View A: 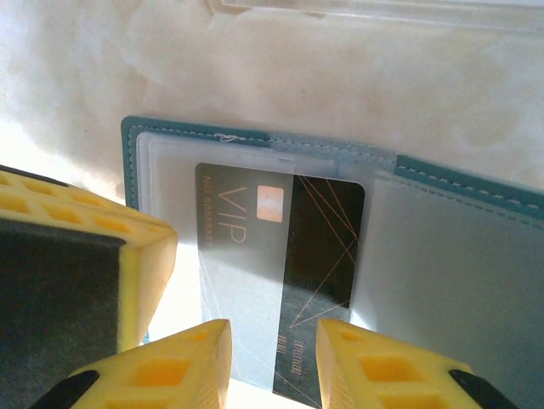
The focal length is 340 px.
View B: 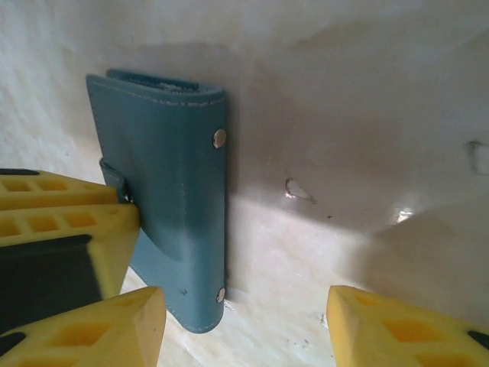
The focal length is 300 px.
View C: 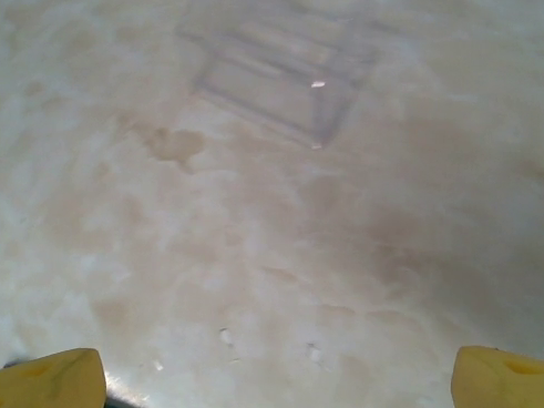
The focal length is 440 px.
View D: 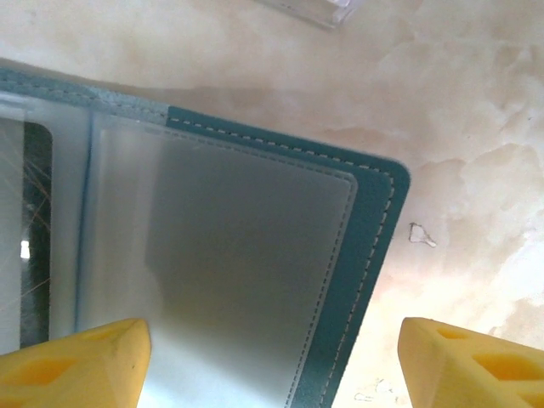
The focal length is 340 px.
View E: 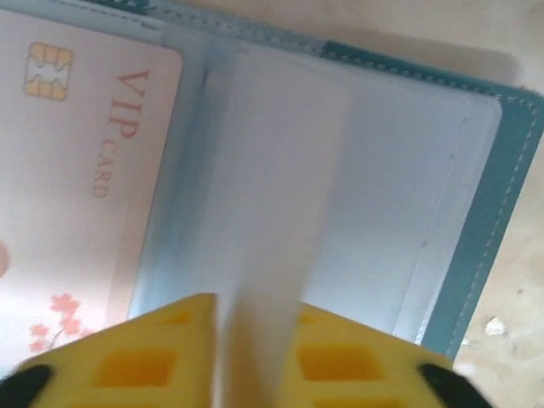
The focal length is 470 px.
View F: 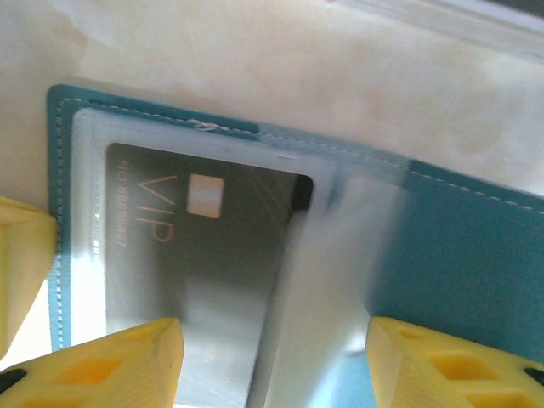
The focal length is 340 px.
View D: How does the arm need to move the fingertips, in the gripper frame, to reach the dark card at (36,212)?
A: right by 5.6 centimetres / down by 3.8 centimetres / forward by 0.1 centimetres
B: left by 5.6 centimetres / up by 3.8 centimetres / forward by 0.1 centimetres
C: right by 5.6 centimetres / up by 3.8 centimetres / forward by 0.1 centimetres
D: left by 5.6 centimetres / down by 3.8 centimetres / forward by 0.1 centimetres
B
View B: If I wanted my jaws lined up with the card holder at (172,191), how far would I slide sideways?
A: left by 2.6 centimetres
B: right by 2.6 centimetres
A
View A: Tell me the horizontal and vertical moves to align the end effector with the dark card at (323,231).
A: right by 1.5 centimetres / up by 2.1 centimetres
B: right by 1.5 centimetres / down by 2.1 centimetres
A
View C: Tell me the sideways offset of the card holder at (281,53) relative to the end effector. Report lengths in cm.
right by 0.4 centimetres
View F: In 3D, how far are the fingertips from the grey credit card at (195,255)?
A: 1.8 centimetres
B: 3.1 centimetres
B
